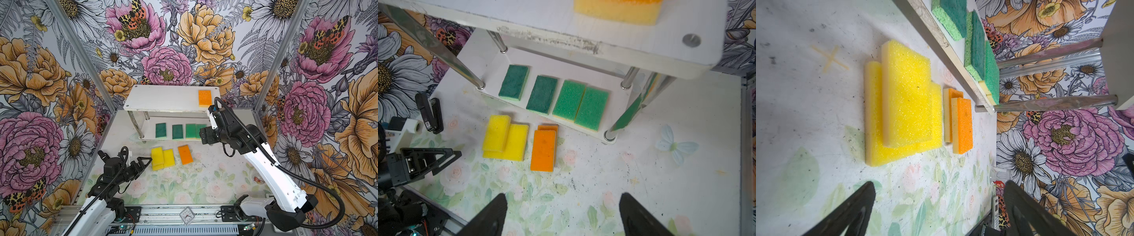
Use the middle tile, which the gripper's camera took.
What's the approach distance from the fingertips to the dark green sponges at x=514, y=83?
Something like 0.380 m.
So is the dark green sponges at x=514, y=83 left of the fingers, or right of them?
Left for the dark green sponges at x=514, y=83.
